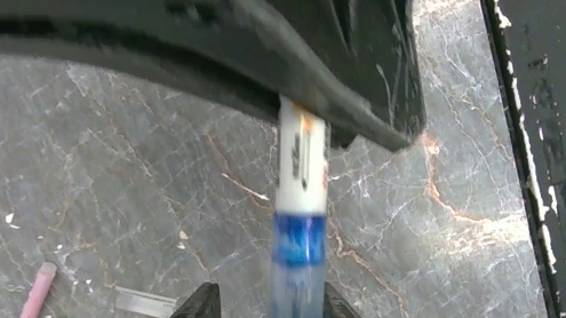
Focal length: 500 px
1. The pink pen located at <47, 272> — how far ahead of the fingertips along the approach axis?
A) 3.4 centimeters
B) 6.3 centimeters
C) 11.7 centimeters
C
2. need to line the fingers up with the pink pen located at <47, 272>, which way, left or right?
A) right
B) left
B
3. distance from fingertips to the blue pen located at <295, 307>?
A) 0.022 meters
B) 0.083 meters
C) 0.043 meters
C
